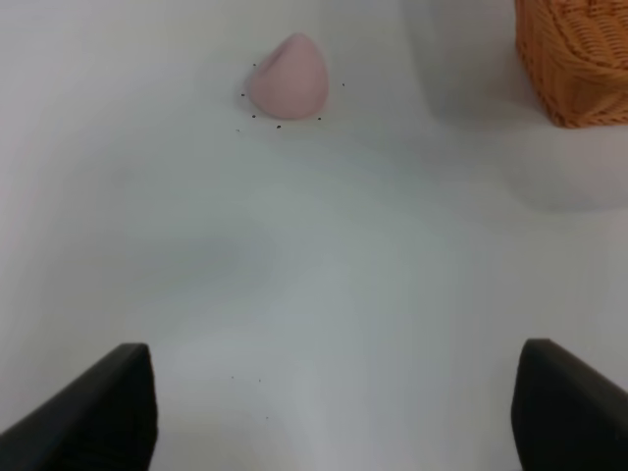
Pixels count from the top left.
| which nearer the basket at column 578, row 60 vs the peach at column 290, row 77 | basket |
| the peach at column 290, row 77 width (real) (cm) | 6.5 |
